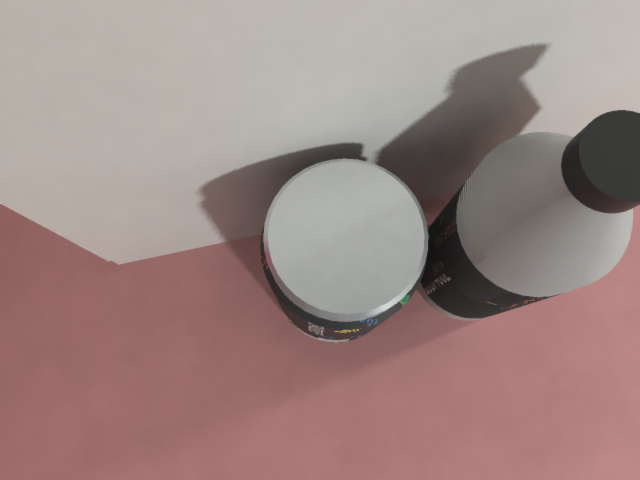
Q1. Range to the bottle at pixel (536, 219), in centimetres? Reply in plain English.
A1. The bottle at pixel (536, 219) lies at roughly 20.6 cm from the camera.

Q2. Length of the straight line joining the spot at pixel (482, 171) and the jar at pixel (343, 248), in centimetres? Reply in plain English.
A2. The vector from the spot at pixel (482, 171) to the jar at pixel (343, 248) has a length of 6.5 cm.

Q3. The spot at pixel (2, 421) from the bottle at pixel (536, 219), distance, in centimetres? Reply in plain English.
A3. The distance separating the spot at pixel (2, 421) and the bottle at pixel (536, 219) is roughly 32.3 cm.

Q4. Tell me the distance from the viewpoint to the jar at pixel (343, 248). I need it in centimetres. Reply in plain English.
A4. The jar at pixel (343, 248) sits 23.2 cm from the camera.

